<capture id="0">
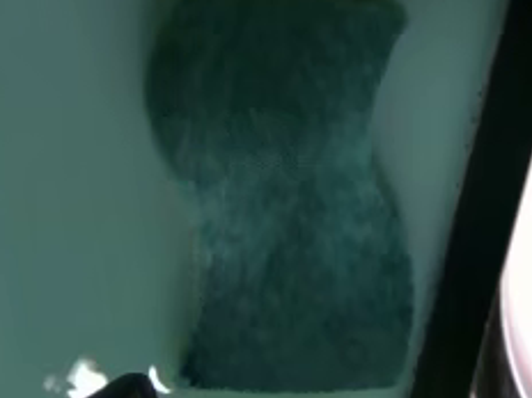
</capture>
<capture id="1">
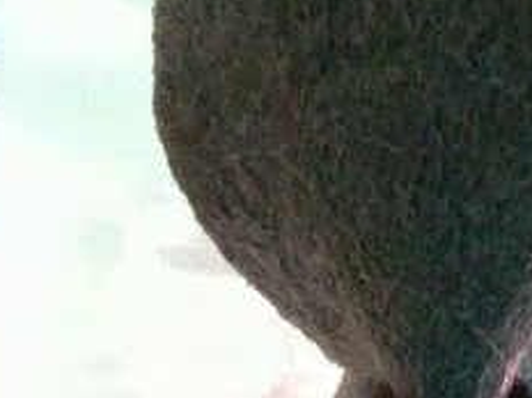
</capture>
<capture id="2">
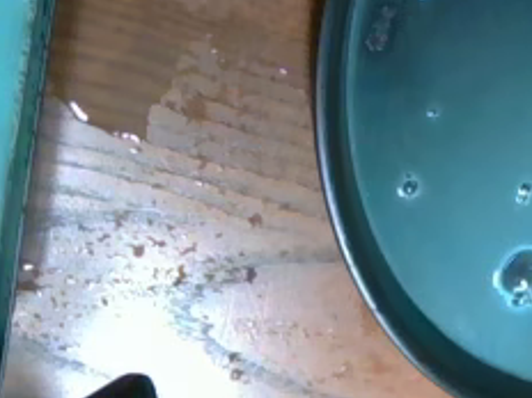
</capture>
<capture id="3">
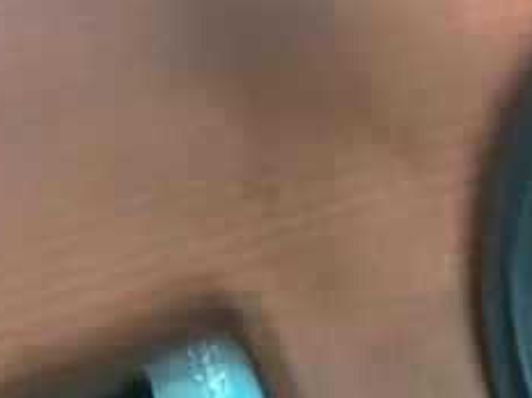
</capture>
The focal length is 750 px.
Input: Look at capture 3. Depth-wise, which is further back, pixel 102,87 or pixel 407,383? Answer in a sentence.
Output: Pixel 102,87 lies farther out.
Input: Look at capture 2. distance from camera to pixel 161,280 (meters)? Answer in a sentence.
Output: It's 0.293 metres away.
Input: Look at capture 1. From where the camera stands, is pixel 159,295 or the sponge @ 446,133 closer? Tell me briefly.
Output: Going with the sponge @ 446,133.
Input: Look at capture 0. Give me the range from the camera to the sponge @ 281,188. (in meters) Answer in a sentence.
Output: It's about 0.211 metres away.
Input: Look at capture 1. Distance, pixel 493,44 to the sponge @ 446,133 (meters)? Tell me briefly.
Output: approx 0.010 metres
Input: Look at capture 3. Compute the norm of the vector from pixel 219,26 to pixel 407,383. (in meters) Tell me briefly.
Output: Roughly 0.197 metres.
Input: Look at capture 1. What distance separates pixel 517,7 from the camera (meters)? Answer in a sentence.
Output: That's 0.066 metres.
